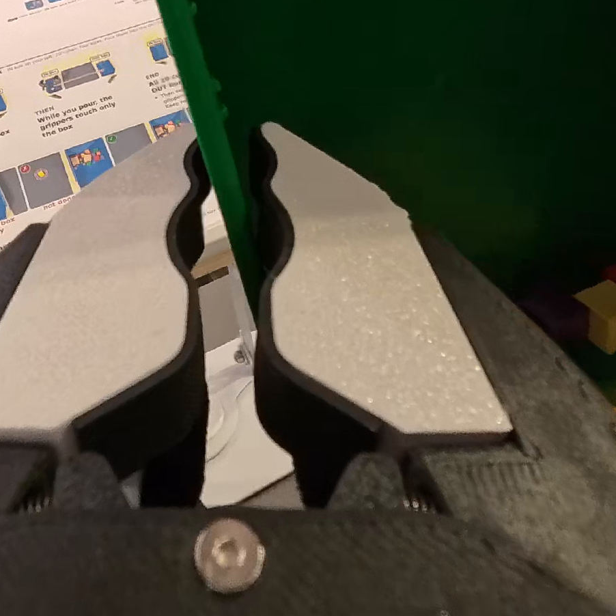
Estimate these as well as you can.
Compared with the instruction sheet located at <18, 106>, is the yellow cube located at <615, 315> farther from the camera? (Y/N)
N
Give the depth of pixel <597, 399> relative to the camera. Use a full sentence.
From where the picture was taken, pixel <597, 399> is about 7.6 centimeters away.
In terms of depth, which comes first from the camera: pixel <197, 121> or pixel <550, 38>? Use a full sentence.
Of pixel <197, 121> and pixel <550, 38>, nearest the camera position is pixel <197, 121>.
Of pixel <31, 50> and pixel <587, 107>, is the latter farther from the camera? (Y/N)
N
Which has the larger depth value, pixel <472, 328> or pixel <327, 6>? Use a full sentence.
Comparing pixel <472, 328> with pixel <327, 6>, the object at greater depth is pixel <327, 6>.
